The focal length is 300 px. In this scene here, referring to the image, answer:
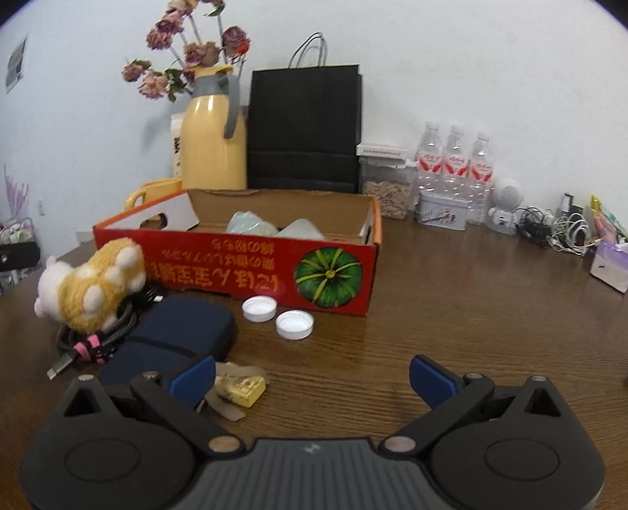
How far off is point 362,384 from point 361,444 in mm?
148

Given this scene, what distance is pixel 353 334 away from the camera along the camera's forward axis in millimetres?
244

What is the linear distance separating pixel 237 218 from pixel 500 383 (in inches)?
12.55

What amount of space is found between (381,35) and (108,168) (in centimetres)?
100.4

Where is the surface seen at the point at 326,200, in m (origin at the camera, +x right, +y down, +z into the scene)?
(0.019, -0.084, 0.456)

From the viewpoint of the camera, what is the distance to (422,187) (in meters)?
0.637

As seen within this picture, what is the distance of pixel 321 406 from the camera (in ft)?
0.562

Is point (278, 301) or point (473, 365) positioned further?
point (278, 301)

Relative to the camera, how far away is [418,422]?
6.1 centimetres

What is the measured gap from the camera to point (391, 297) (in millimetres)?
305

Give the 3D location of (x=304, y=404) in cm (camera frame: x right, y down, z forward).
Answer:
(-0.6, 9.4, 17.3)

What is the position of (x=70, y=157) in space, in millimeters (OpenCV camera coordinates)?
(-1043, -461, 926)

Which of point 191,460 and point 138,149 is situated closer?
point 191,460

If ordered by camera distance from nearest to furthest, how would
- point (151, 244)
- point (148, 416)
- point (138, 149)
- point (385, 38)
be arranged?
point (148, 416) < point (151, 244) < point (385, 38) < point (138, 149)

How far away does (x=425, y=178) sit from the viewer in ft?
2.070

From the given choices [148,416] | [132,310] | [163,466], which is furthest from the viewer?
[132,310]

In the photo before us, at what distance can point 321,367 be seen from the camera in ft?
0.672

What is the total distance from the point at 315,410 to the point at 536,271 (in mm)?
450

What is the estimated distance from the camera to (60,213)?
41.57 inches

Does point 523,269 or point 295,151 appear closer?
point 523,269

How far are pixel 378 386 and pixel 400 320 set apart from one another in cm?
9.0

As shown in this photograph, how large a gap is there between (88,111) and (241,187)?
2.953 ft

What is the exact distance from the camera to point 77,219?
1034 millimetres
